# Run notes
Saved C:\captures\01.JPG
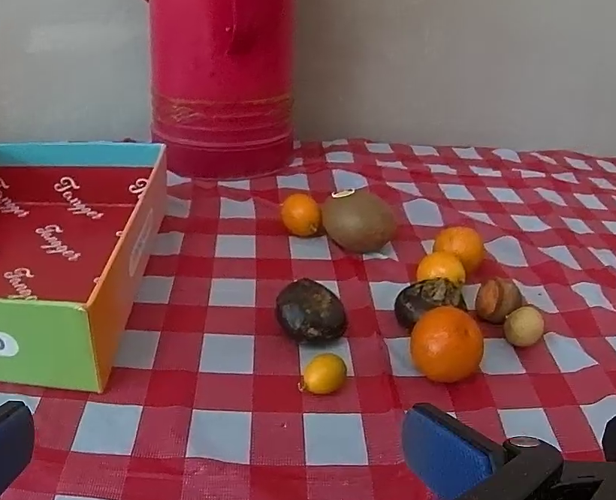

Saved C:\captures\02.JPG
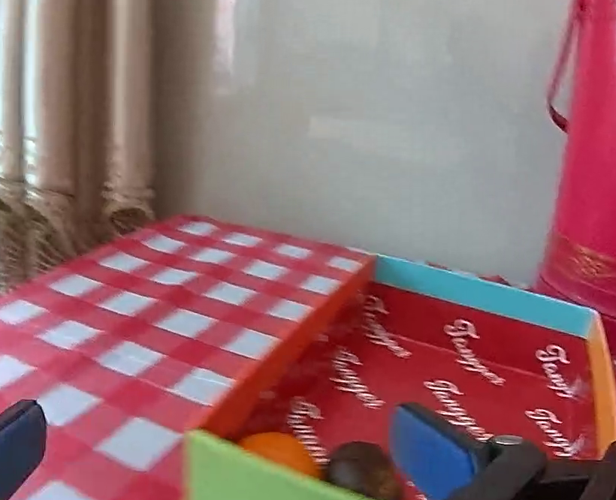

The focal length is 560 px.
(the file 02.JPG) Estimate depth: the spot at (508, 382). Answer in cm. 36.2 cm
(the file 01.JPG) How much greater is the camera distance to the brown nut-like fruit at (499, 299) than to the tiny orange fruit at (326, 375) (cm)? 6.0 cm
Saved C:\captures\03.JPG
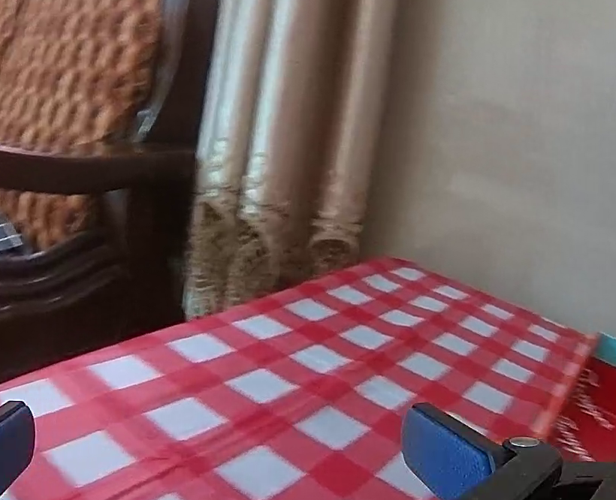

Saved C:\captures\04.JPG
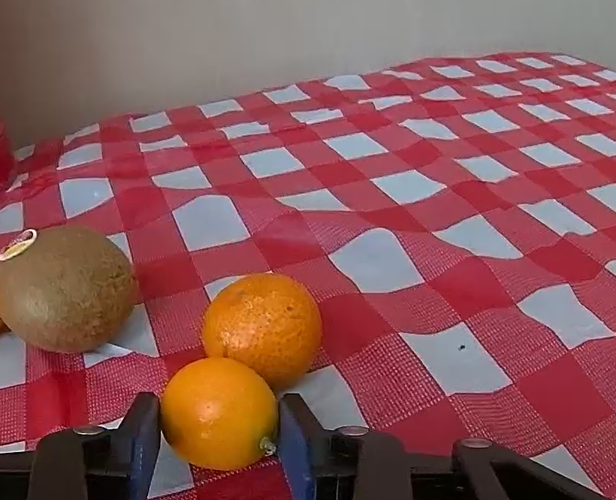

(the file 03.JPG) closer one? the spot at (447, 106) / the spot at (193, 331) The spot at (193, 331)
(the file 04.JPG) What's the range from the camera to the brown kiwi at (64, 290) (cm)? 18.1 cm
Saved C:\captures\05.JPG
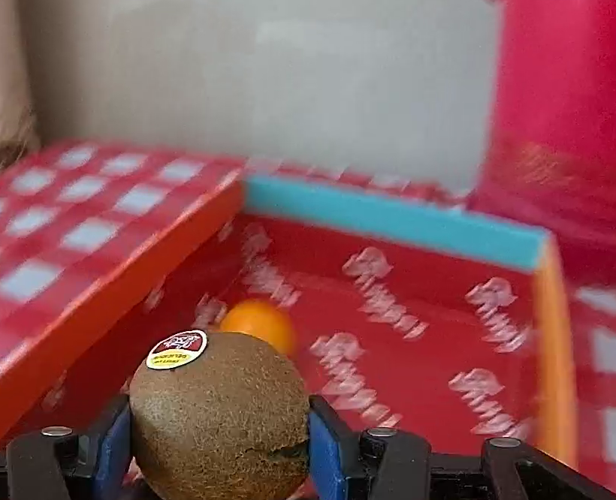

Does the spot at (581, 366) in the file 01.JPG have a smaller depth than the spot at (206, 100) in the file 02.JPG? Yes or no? Yes
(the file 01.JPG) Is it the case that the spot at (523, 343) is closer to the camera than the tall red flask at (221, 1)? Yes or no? Yes
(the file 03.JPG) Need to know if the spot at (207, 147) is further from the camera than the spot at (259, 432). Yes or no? Yes
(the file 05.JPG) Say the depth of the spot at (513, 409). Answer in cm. 23.8 cm
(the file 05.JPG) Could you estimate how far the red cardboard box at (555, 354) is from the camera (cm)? 19.1 cm
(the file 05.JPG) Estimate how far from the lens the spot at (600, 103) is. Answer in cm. 28.8 cm
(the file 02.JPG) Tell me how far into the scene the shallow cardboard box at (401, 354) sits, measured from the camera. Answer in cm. 38.2 cm
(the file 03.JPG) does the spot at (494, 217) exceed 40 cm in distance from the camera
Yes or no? Yes
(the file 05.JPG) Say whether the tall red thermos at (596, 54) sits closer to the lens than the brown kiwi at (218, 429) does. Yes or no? No
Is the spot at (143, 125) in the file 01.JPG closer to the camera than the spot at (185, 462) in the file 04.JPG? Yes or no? No
